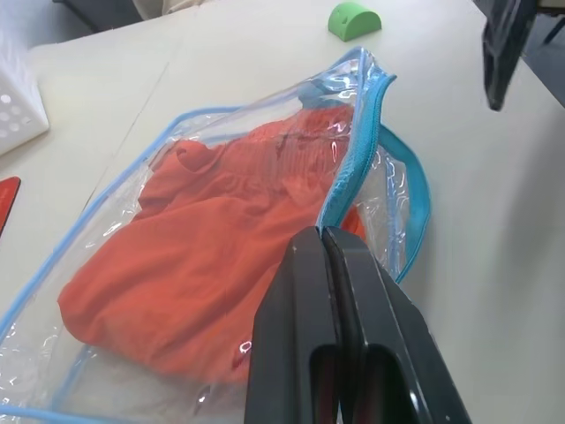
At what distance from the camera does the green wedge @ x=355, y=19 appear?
15.8 inches

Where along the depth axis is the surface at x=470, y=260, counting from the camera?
7.6 inches

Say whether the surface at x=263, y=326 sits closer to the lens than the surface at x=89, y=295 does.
Yes

